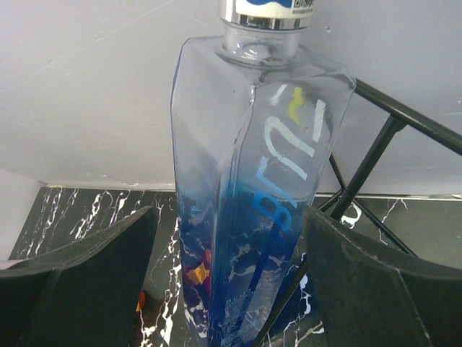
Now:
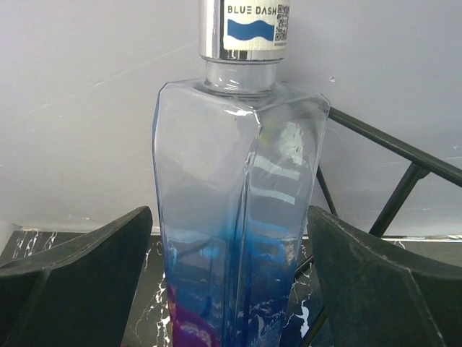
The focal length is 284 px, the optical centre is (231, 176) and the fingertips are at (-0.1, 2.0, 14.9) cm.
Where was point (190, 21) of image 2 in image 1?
out of view
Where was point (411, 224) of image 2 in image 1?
[414, 182]
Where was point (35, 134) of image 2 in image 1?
[47, 92]
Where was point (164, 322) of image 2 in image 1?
[176, 270]
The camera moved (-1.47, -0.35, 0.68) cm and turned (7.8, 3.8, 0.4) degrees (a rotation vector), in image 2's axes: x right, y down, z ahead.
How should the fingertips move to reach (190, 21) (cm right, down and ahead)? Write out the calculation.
Match in image 1: out of view, so can't triangulate
Depth ~ 13.5 cm
Right of the camera = (x - centre x) * depth / focal length = (190 - 231) * 13.5 / 284 = -1.9 cm
Down from the camera = (y - centre y) * depth / focal length = (21 - 176) * 13.5 / 284 = -7.4 cm
Offset = (right, down, depth) - fingertips = (-1.9, -7.4, 13.5) - (-0.1, 2.0, 14.9) = (-1.8, -9.4, -1.4) cm
Would the fingertips close on that exact spot? no
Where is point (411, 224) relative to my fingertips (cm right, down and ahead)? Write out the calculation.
Match in image 1: (414, 182)
Lens distortion: small
Without the rotation = (414, 182) rotated by (-7.8, -3.8, -0.4) degrees = (390, 219)
Parallax in x = 390 - 411 = -21 px
Pixels from centre = 390 - 231 = 159 px
Depth = (focal length * move right - pixels from centre * move ahead) / parallax = (284 * (-1.47) - 159 * 0.68) / (-21) = (-417.48 - 108.12) / (-21) = -525.6 / (-21) = 25.0 cm
Right of the camera ~ 16.0 cm
Down from the camera ~ 4.3 cm
Offset = (right, down, depth) - fingertips = (16.0, 4.3, 25.0) - (-0.1, 2.0, 14.9) = (16.1, 2.3, 10.1) cm
Would the fingertips close on that exact spot? no
